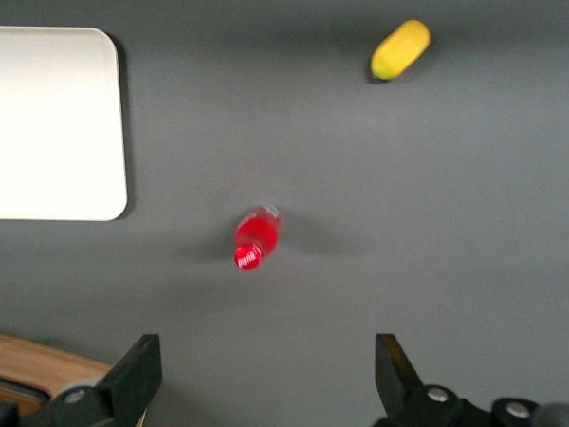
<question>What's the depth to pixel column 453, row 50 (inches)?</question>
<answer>About 19.9 in from the camera.</answer>
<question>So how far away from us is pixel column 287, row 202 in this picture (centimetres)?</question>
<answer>54.5 cm from the camera.</answer>
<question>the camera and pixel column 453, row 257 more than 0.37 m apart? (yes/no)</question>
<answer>yes</answer>
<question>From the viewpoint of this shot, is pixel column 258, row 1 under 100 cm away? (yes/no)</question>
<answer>yes</answer>
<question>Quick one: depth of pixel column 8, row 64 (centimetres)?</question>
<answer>I'd say 50.5 cm.</answer>
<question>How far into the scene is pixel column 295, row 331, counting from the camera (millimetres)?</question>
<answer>Estimated at 586 mm.</answer>
